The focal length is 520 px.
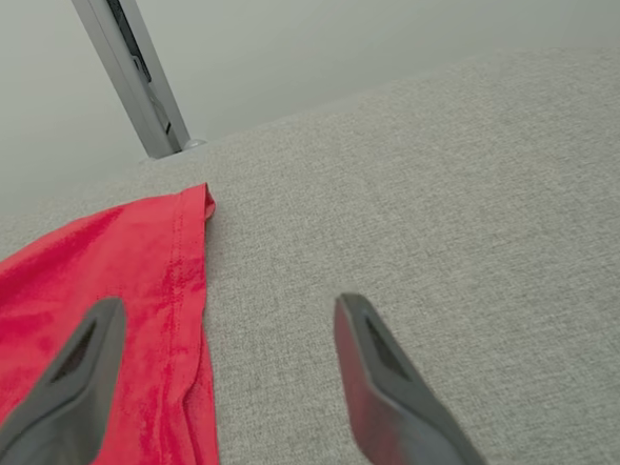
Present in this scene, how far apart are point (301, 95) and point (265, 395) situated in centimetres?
55.8

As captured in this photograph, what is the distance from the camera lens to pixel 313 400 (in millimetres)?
194

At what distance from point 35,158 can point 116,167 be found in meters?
0.109

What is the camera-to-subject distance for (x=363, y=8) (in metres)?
0.652

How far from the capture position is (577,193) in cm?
26.1

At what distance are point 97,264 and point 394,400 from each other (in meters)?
0.220

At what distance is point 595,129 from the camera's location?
0.303 metres

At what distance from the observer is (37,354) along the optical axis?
0.230 m

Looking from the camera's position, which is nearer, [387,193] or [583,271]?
[583,271]

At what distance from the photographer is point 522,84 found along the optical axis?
1.202 ft

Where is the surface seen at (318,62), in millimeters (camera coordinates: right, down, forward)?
(7, -214, 680)

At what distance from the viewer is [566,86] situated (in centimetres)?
35.0

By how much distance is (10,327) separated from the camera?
25.0 cm

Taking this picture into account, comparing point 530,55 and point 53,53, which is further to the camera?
point 53,53

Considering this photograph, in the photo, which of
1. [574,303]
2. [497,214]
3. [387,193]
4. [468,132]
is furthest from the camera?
[468,132]

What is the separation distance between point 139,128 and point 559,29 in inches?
21.34

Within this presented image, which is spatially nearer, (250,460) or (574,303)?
(250,460)

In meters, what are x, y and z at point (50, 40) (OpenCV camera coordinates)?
(-0.309, -0.231, 0.589)

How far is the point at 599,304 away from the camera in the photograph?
0.685 feet

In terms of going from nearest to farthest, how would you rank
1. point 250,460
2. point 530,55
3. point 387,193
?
point 250,460, point 387,193, point 530,55

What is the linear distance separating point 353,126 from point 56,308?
0.229 metres

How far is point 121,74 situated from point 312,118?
34.4 centimetres

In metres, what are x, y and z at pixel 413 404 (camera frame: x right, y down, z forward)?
(0.015, 0.026, 0.079)
